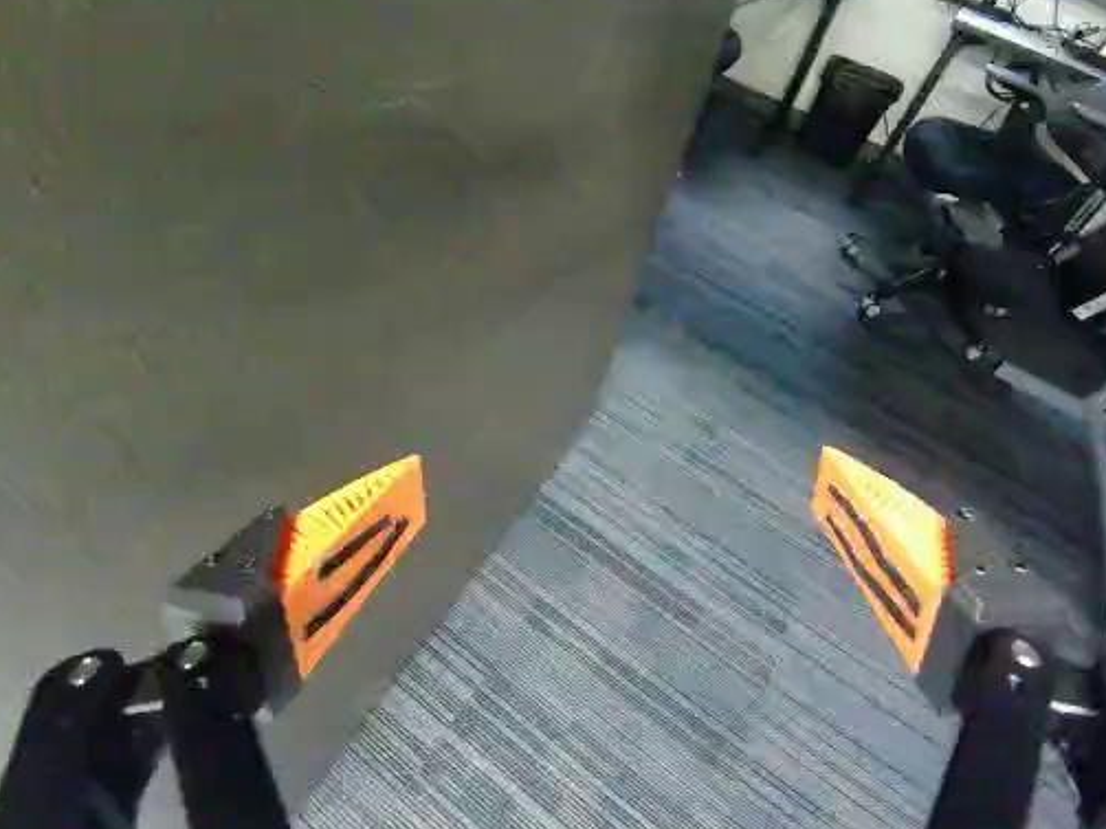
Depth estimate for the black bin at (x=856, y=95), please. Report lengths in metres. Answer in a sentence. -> From the lens, the black bin at (x=856, y=95) is about 2.421 m away.
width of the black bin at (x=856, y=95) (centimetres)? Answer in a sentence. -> The black bin at (x=856, y=95) is roughly 31.1 cm across.
